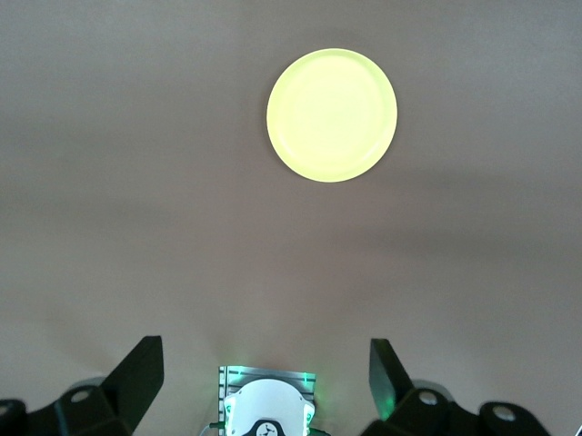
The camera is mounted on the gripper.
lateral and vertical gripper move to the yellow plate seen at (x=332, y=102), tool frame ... right 70 mm, up 187 mm
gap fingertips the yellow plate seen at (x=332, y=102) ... 416 mm
